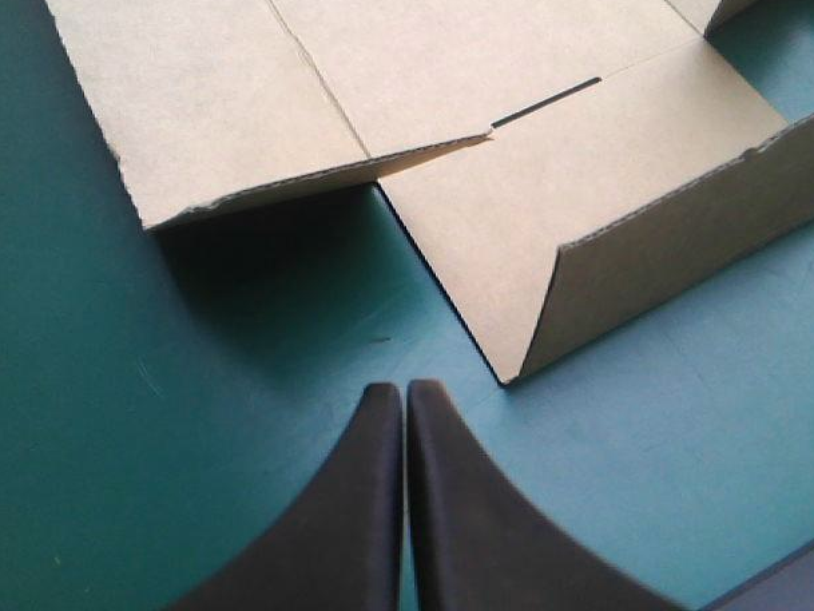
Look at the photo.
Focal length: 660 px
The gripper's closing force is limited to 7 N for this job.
Along the gripper's axis, how far is the teal-green cover at (138, 477) ahead of the jaws? Round it.
=> 9 centimeters
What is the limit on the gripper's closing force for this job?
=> The closing force is limited to 7 N.
Do we move right or left to line up with the teal-green cover at (138, 477)?
=> left
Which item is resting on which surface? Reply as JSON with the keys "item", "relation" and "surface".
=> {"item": "brown cardboard", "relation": "on", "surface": "teal-green surface"}
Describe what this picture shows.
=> A partly unfolded piece of brown cardboard with raised flaps lies on a teal-green surface, with two dark gripper fingers reaching in from the bottom edge.
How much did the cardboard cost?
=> The photo doesn't show what the cardboard cost, so I can't tell.
